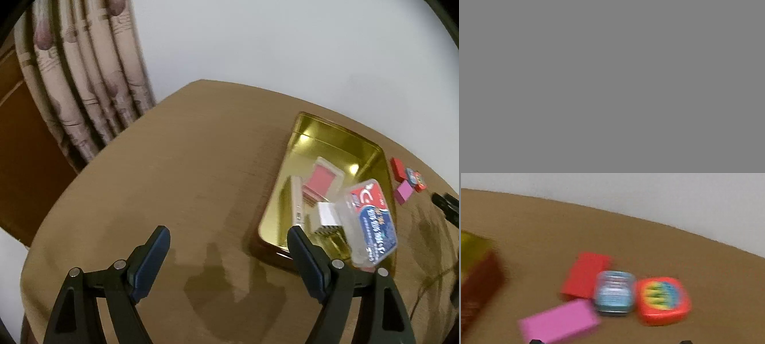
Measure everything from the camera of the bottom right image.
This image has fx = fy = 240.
**Work out how far the flat pink block at column 559, row 323 is from the rounded red case at column 663, row 300. I need it in cm. Leave out the unit.**
9.5

**How wide do my fingers need to spread to hold the blue-labelled tin at column 615, row 294 in cm? Leave out the unit.**
3.6

